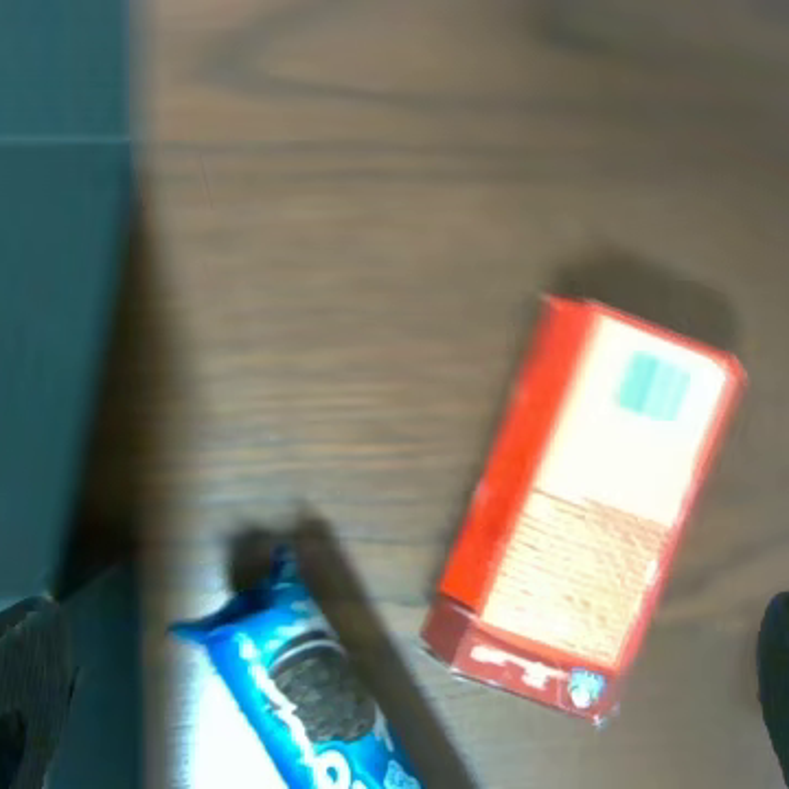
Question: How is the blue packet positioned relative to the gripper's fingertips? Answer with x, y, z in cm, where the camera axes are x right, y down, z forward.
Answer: [-4.7, 5.5, 15.9]

